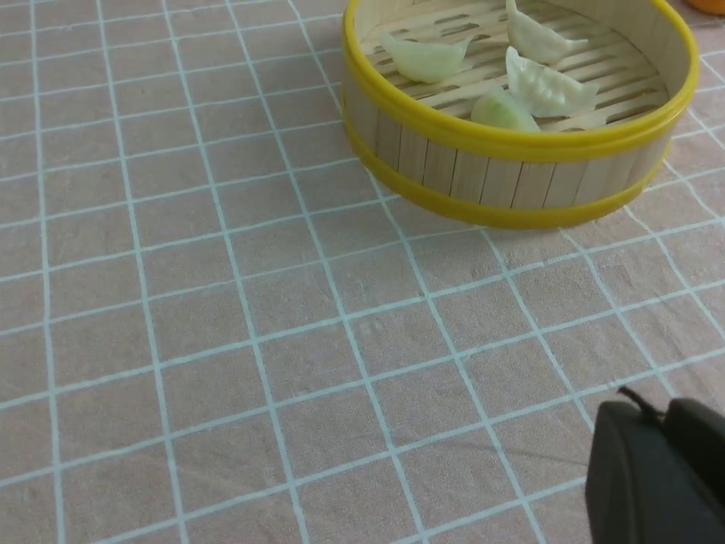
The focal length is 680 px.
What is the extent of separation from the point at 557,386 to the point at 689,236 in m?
0.142

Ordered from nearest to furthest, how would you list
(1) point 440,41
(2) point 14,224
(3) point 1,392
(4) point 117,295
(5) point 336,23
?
(3) point 1,392 → (4) point 117,295 → (2) point 14,224 → (1) point 440,41 → (5) point 336,23

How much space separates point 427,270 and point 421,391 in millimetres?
76

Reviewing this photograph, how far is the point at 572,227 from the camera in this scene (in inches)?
15.84

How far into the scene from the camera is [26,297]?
36.2 cm

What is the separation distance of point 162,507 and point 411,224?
202 millimetres

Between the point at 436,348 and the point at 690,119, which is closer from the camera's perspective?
the point at 436,348

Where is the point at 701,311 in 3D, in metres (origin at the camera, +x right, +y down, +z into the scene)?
(0.185, 0.022, 0.368)

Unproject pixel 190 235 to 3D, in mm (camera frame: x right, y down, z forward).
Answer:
(-97, -21, 392)

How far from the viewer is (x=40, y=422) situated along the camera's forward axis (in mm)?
318

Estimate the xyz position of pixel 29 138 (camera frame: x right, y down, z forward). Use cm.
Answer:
(-20.8, -8.3, 43.8)

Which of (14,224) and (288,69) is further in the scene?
(288,69)

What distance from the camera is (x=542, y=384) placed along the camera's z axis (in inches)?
13.25

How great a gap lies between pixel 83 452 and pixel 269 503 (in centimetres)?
8.8

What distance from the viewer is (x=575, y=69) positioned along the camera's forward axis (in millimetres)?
455

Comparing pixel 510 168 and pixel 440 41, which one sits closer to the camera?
pixel 510 168

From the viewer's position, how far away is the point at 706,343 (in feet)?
1.162

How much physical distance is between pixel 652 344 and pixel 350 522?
18.2cm

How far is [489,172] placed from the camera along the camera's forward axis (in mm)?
372

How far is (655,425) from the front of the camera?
103mm

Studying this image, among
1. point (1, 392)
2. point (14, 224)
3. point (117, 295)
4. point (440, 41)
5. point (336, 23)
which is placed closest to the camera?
point (1, 392)

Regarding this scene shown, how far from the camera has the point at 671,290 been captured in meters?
0.376

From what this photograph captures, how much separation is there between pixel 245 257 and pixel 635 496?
1.027 ft
